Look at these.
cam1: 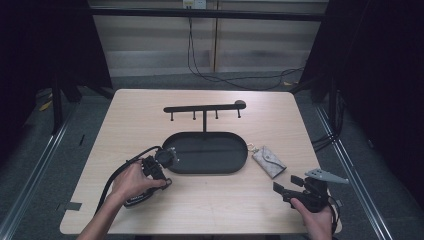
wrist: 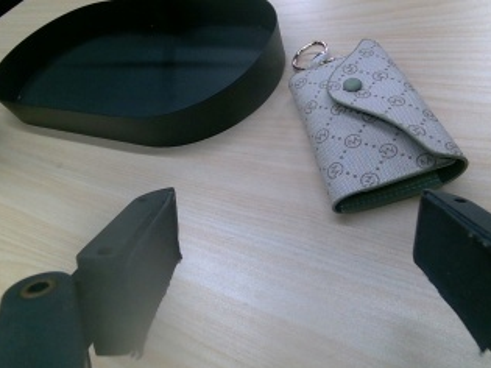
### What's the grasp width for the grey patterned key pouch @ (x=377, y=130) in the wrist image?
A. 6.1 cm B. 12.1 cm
A

